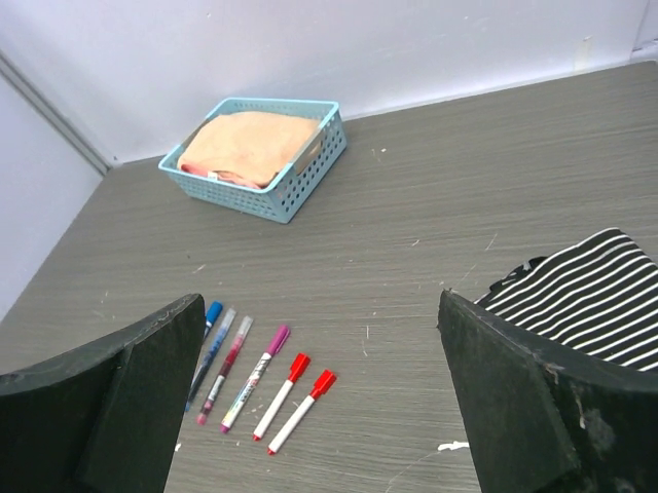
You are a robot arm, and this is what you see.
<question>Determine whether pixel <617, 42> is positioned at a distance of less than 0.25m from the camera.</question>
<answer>Nope</answer>
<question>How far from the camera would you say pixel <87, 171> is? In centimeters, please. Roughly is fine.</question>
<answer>100</answer>
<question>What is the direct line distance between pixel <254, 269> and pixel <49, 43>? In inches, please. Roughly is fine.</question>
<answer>25</answer>
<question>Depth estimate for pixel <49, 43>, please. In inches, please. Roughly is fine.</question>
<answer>31</answer>
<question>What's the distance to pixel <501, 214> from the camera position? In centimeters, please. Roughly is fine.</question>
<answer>51</answer>
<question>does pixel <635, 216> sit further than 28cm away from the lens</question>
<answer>Yep</answer>
